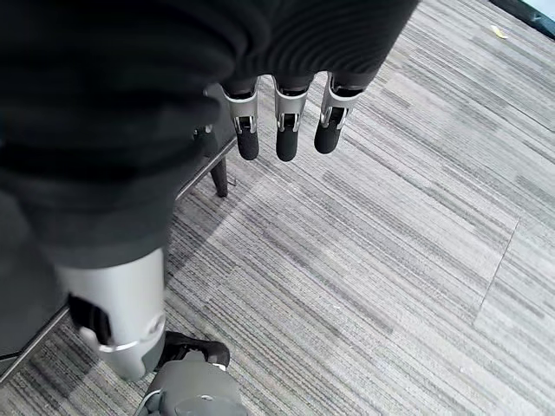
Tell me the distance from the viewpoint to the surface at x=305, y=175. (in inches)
Approx. 26.1 in
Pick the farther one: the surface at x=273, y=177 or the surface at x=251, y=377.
The surface at x=273, y=177
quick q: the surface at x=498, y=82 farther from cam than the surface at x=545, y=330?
Yes
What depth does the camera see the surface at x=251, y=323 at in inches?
Approx. 21.4 in
